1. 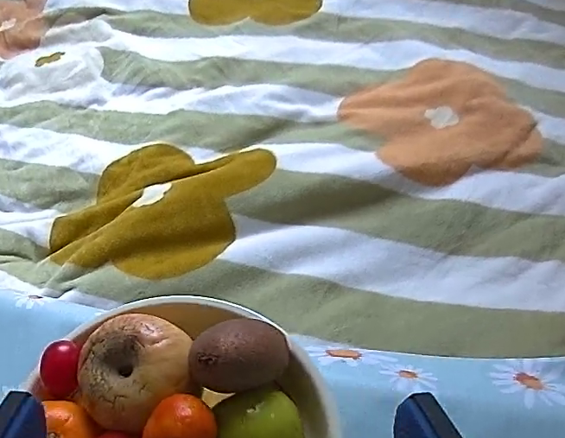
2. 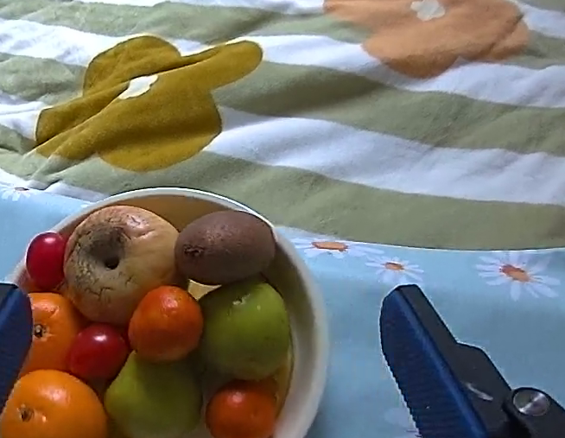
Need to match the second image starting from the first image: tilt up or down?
down

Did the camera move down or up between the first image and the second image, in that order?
down

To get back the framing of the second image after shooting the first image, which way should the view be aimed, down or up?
down

